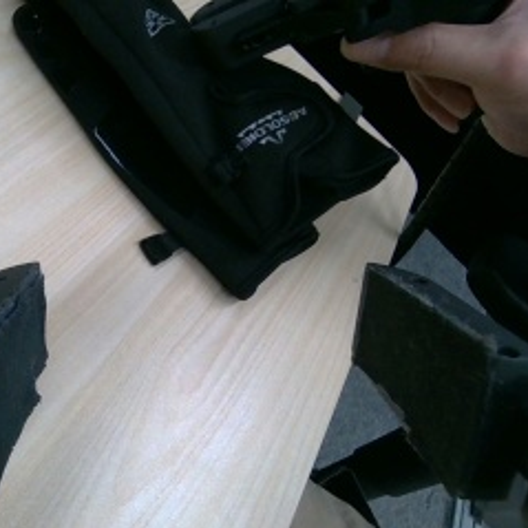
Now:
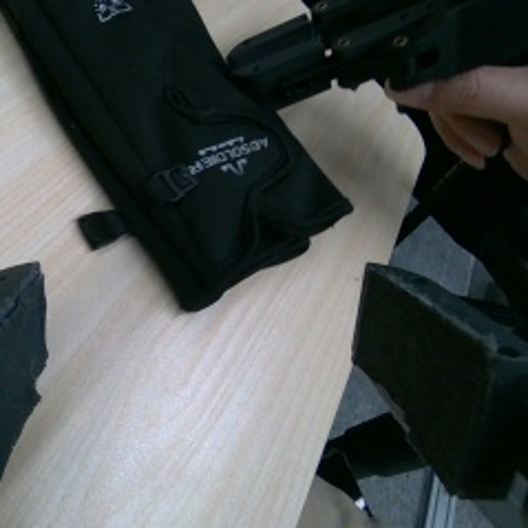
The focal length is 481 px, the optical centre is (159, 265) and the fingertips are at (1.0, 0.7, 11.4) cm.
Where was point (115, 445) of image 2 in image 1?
[136, 439]
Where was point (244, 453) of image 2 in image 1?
[249, 447]
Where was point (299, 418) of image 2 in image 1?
[298, 418]
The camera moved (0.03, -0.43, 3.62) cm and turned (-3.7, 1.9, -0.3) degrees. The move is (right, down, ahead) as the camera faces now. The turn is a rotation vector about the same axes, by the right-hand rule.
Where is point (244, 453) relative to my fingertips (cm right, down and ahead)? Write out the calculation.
In image 1: (249, 447)
Lens distortion: small
With the camera's turn undone = (249, 447) rotated by (3.7, -1.9, 0.3) degrees = (230, 412)
Parallax in y = 412 - 453 = -41 px
Pixels from centre = 412 - 265 = 147 px
Depth = (focal length * move down - pixels from centre * move ahead) / parallax = (481 * (-0.43) - 147 * 3.62) / (-41) = (-206.83 - 532.14) / (-41) = -738.97 / (-41) = 18.0 cm
Right of the camera = (x - centre x) * depth / focal length = (244 - 159) * 18.0 / 481 = 3.2 cm
Down from the camera = (y - centre y) * depth / focal length = (453 - 265) * 18.0 / 481 = 7.0 cm
From the fingertips = (right, down, depth) - fingertips = (3.2, 7.0, 18.0) - (1.0, 0.7, 11.4) = (2.2, 6.3, 6.6) cm
Between the fingers? no
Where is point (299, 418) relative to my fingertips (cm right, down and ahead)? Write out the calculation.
In image 1: (298, 418)
Lens distortion: small
With the camera's turn undone = (298, 418) rotated by (3.7, -1.9, 0.3) degrees = (278, 384)
Parallax in y = 384 - 418 = -34 px
Pixels from centre = 384 - 265 = 119 px
Depth = (focal length * move down - pixels from centre * move ahead) / parallax = (481 * (-0.43) - 119 * 3.62) / (-34) = (-206.83 - 430.78) / (-34) = -637.61 / (-34) = 18.8 cm
Right of the camera = (x - centre x) * depth / focal length = (299 - 159) * 18.8 / 481 = 5.5 cm
Down from the camera = (y - centre y) * depth / focal length = (418 - 265) * 18.8 / 481 = 6.0 cm
From the fingertips = (right, down, depth) - fingertips = (5.5, 6.0, 18.8) - (1.0, 0.7, 11.4) = (4.5, 5.3, 7.4) cm
Between the fingers? no
